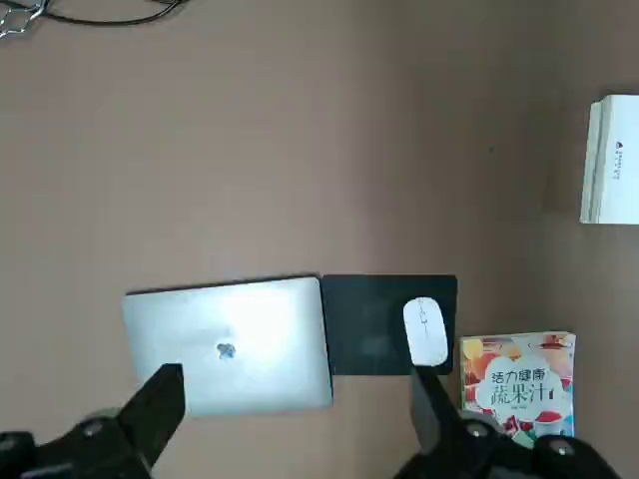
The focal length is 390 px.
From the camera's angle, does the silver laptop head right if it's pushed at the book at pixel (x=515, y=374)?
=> yes
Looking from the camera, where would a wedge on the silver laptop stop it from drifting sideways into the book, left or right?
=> right
